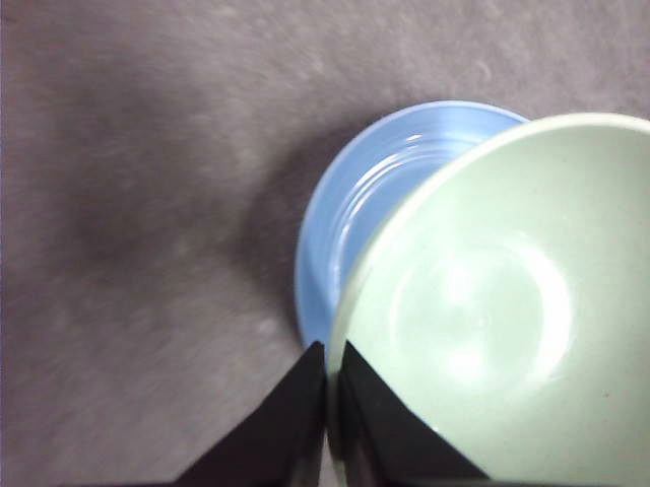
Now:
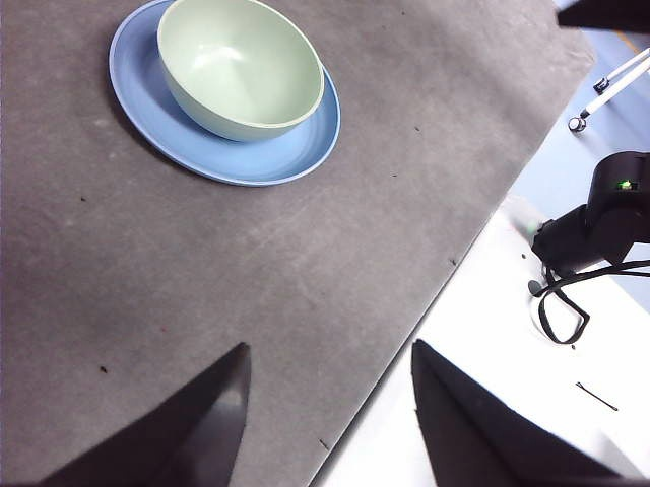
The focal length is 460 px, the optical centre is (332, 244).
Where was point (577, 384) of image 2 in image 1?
out of view
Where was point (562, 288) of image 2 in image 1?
out of view
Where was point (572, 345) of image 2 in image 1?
out of view
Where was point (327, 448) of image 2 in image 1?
out of view
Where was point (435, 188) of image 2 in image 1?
out of view
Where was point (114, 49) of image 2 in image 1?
[308, 216]
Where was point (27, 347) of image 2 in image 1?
out of view
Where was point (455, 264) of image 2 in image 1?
out of view
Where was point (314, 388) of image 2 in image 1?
out of view
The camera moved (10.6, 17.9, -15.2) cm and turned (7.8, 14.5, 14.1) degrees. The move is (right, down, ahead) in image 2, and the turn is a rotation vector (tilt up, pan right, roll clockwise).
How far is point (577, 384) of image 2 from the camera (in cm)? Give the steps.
In image 1: out of view, so can't triangulate
Depth ≈ 46.8 cm
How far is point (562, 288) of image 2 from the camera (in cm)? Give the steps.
In image 1: out of view, so can't triangulate
Depth ≈ 51.7 cm
